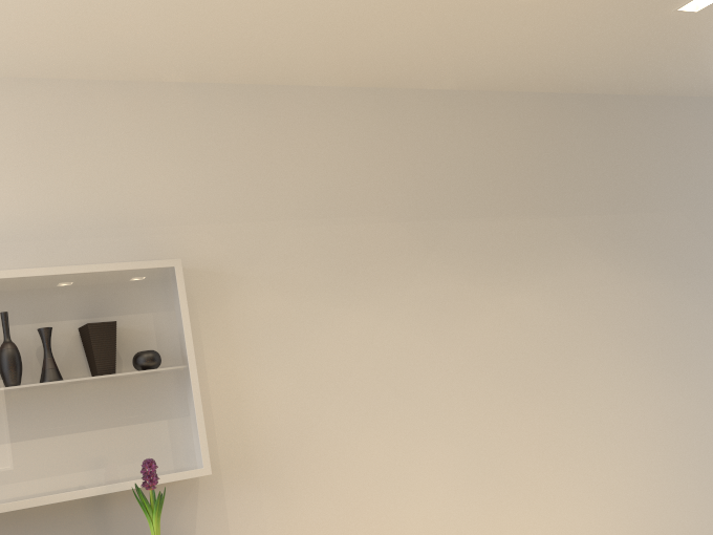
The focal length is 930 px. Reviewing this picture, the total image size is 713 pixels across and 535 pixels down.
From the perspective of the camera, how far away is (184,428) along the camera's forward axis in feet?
12.5

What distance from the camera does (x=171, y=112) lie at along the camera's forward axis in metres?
4.29

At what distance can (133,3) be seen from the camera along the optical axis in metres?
3.52

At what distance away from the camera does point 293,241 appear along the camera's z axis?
4.43 metres

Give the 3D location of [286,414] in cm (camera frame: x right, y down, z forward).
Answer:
(-32, 67, 422)

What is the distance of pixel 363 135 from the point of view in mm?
4743

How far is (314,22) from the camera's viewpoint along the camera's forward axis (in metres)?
3.95

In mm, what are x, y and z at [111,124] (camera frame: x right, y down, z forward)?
(-1082, -631, 4143)

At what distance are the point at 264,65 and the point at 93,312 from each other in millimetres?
1393

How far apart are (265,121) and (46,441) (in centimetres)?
183

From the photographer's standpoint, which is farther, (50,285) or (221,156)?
(221,156)

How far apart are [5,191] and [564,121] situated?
122 inches

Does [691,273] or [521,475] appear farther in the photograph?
[691,273]

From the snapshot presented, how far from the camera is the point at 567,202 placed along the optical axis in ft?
17.3

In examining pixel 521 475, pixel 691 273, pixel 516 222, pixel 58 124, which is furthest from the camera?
pixel 691 273

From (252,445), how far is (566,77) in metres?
2.67

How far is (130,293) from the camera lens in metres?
3.84

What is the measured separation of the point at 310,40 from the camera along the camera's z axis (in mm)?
4120

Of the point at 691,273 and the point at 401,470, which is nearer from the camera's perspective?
the point at 401,470

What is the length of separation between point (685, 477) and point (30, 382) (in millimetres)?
3630

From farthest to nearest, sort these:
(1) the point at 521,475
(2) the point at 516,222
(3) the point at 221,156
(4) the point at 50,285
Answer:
(2) the point at 516,222
(1) the point at 521,475
(3) the point at 221,156
(4) the point at 50,285

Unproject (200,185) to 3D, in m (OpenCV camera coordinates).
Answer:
(-0.71, -0.38, 4.28)

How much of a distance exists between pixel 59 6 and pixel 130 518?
2029 millimetres
